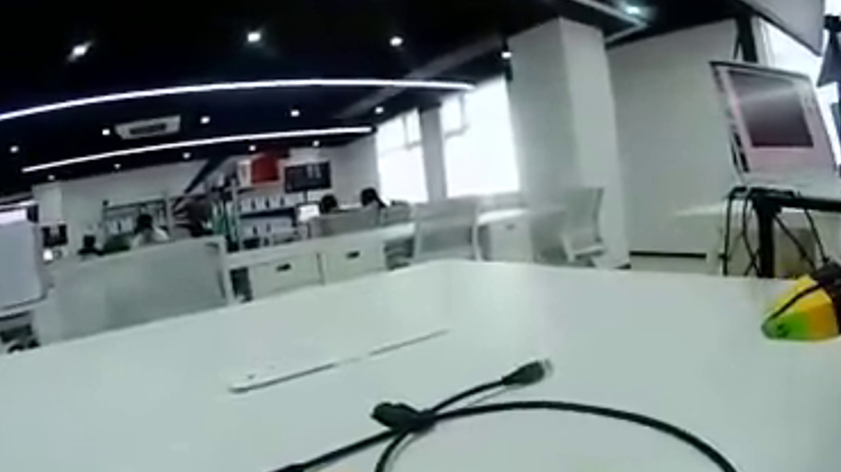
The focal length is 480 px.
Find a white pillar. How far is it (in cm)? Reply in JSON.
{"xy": [559, 90], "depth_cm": 472.9}
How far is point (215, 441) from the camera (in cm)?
38.8
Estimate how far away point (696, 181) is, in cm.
529.7
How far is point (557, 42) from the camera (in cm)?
463.1
